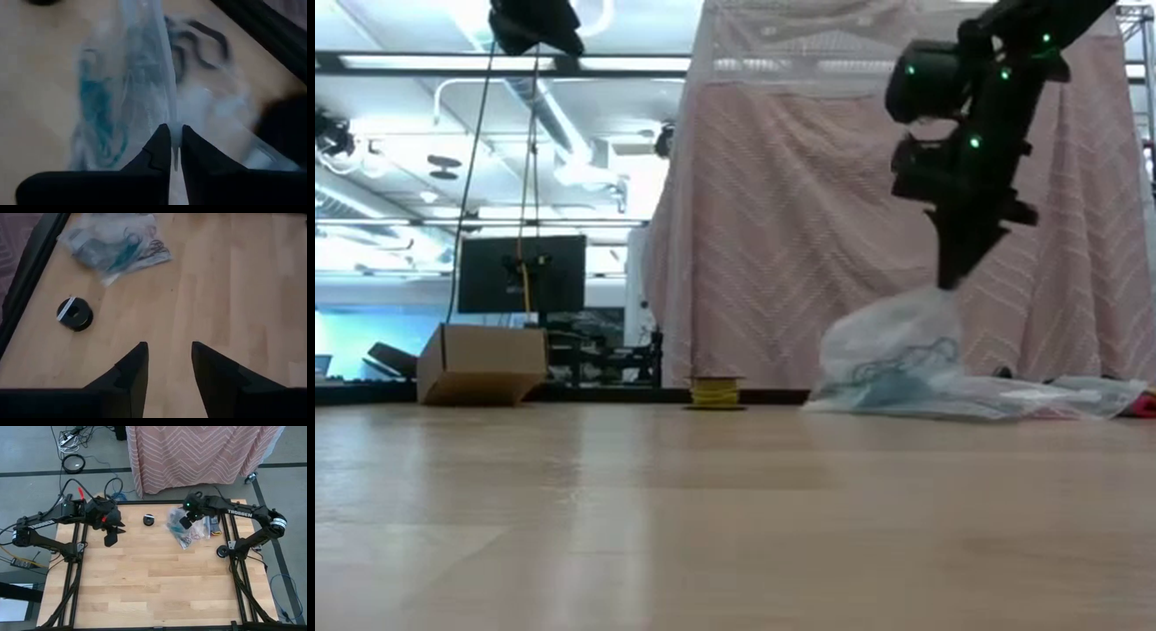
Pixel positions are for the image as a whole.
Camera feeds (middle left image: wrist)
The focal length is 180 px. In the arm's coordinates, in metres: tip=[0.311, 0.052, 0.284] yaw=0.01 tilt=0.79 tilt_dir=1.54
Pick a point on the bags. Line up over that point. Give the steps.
Bags: pixel (114, 244)
Going straight down, the gripper lands at: (154, 388)
Error right in the picture ≈ -0.105 m
Error up in the picture ≈ 0.338 m
Picture right, in the arm's axes = (cos(yaw), sin(yaw)) = (cos(0.01), sin(0.01)) = (1.000, 0.010)
Picture up, in the arm's axes = (-sin(yaw), cos(yaw)) = (-0.010, 1.000)
Move = error right * picture right + error up * picture up = -0.105 * (1.000, 0.010) + 0.338 * (-0.010, 1.000) = (-0.108, 0.337) m
Goal = tip + move = (0.311, 0.052) + (-0.108, 0.337) = (0.203, 0.389) m
Distance to move = sqrt((-0.108)^2 + 0.337^2) = 0.354 m
Lined up before the move (within 0.02 m)? 0.354 >= 0.02, so no
